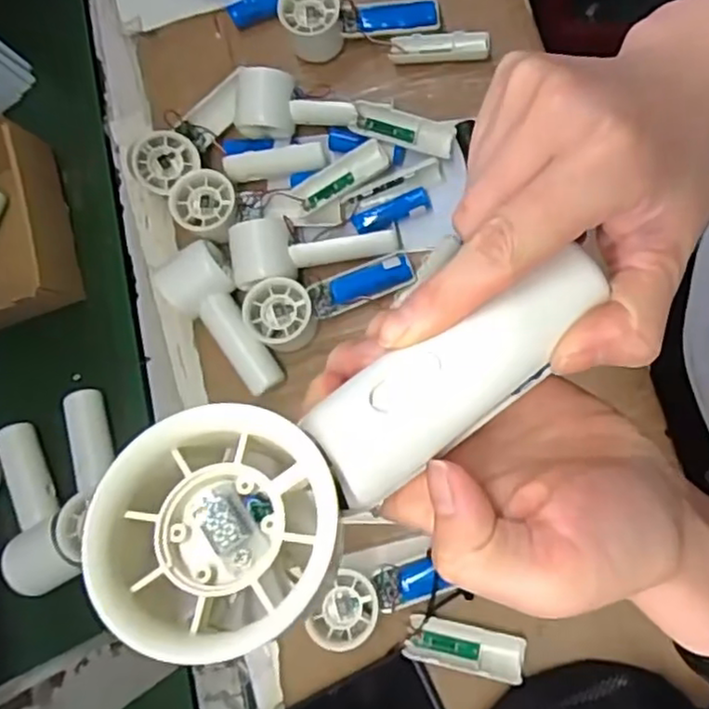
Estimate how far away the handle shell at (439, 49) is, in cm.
65.3
